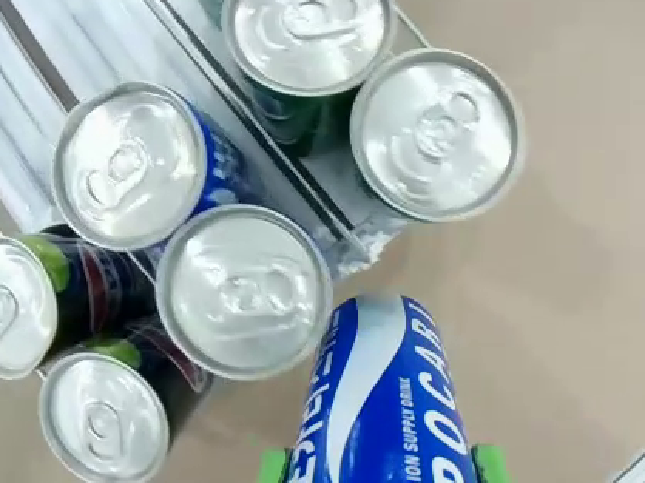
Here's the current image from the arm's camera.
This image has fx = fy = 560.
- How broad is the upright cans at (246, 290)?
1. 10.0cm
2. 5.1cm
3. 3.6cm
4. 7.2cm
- 2
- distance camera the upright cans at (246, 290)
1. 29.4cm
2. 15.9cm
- 2
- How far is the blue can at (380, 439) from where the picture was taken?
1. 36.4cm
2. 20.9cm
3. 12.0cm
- 3
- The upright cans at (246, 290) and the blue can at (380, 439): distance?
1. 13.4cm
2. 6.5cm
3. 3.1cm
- 2
